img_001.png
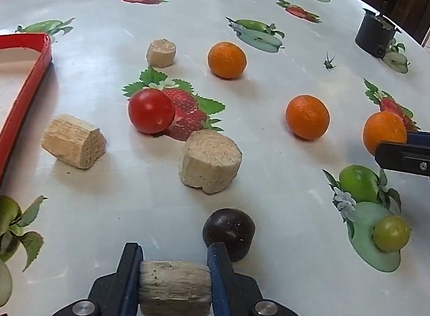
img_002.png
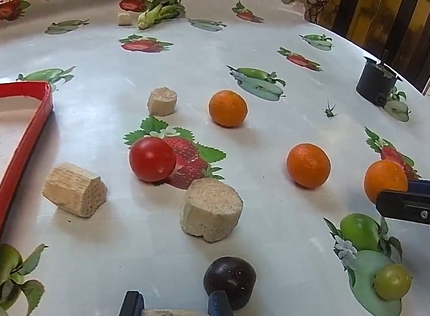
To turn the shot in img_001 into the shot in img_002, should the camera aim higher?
yes
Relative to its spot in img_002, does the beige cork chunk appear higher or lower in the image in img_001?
higher
